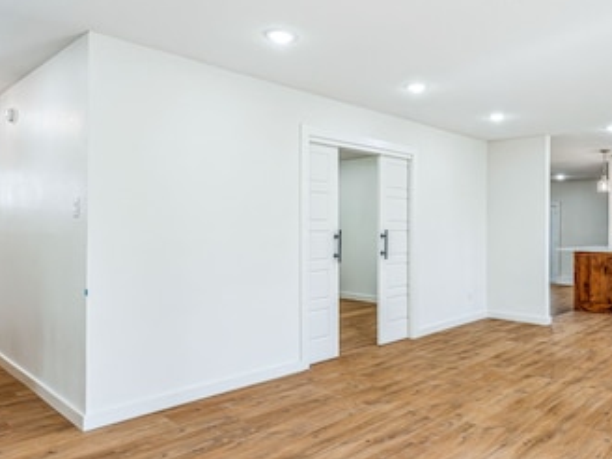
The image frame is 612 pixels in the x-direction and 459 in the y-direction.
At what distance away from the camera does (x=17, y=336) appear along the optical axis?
15.2ft

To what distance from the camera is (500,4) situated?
2677 mm

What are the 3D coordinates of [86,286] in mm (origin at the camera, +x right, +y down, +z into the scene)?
(-1345, 360, 3425)

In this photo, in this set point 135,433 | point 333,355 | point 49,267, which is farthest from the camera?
point 333,355

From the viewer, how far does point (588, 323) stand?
6349 mm

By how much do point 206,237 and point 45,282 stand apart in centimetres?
121

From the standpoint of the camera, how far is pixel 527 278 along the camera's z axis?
6447 millimetres

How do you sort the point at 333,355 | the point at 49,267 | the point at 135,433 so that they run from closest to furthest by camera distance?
the point at 135,433 → the point at 49,267 → the point at 333,355

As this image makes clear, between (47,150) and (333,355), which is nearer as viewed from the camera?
(47,150)

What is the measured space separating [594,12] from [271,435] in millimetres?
3091

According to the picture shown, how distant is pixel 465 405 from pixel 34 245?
3474 mm

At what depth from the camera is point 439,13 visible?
2.86 m

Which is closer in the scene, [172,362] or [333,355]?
[172,362]

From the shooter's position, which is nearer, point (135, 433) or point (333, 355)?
point (135, 433)

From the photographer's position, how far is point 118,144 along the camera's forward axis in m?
3.55

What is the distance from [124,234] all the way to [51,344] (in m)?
1.08

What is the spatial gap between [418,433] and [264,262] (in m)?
1.87

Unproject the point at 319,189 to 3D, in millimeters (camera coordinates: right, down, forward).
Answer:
(159, -373, 4838)

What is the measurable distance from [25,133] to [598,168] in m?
9.35

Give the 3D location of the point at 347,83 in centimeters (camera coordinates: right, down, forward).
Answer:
(38, -123, 433)

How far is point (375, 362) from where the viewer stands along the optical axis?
4.78 meters

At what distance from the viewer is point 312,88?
453cm

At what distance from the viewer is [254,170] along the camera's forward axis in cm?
425
